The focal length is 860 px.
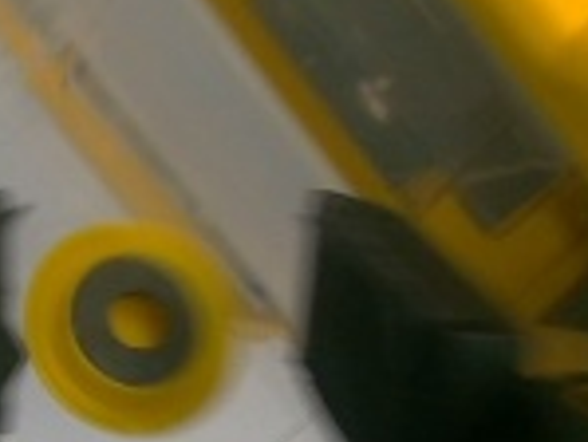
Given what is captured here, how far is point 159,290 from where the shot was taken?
0.087 metres

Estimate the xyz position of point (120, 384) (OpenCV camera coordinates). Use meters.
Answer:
(-0.017, 0.016, 0.084)

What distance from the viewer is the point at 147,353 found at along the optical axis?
0.085 meters

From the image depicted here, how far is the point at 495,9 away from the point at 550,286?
0.110 m

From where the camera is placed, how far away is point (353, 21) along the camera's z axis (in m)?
0.200

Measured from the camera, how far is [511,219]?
0.690 feet

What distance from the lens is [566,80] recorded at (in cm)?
11.1

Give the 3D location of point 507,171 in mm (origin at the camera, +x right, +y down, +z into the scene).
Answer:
(46, -11, 211)

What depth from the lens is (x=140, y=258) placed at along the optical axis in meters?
0.087

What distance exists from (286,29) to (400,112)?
32mm

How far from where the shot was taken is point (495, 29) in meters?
0.114

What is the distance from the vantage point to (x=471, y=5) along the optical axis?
0.376 feet

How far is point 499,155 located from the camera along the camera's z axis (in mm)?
210

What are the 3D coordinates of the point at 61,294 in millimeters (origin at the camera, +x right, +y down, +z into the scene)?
(-24, 7, 85)
